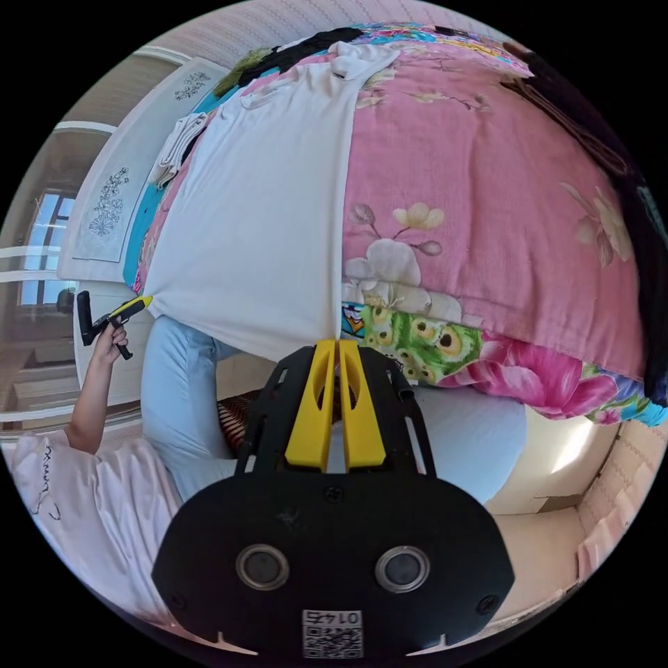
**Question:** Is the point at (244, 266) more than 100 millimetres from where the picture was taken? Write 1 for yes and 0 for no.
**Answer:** 1

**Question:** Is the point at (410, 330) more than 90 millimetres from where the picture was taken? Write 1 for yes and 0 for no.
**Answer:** 1

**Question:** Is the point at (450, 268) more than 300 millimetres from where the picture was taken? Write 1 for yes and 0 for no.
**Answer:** 0

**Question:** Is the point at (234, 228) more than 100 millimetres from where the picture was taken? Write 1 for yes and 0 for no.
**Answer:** 1

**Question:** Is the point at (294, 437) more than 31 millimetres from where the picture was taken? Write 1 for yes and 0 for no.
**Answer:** 1

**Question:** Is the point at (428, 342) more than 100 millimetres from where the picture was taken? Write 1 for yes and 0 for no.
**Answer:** 1

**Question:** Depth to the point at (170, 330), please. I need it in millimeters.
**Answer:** about 393 millimetres

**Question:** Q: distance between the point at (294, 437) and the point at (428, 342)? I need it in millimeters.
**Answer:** about 163 millimetres

